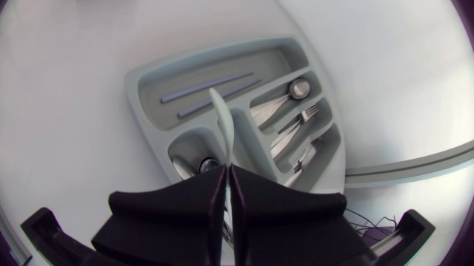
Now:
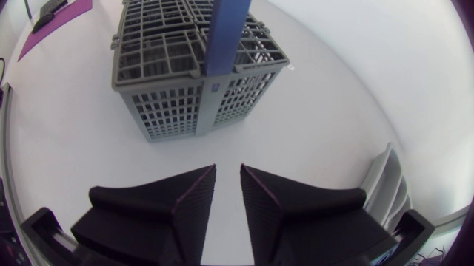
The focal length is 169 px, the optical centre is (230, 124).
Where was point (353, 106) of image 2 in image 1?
[258, 10]
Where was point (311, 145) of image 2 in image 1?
[189, 7]
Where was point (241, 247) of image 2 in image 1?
[99, 52]
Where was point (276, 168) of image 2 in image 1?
[149, 10]
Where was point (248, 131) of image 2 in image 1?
out of view
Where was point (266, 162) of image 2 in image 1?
[143, 6]
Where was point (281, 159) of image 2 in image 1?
[156, 7]
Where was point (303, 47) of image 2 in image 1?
out of view
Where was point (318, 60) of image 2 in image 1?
out of view
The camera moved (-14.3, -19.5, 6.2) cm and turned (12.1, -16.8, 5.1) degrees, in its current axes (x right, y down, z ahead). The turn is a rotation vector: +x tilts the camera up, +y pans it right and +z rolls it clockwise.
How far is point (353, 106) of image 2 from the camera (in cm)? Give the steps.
Same point in image 1: (258, 10)
Lens distortion: too large to triangulate
Depth ≈ 34.0 cm
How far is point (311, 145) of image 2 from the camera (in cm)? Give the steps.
Same point in image 1: (189, 7)
Lens distortion: too large to triangulate
Depth ≈ 25.5 cm
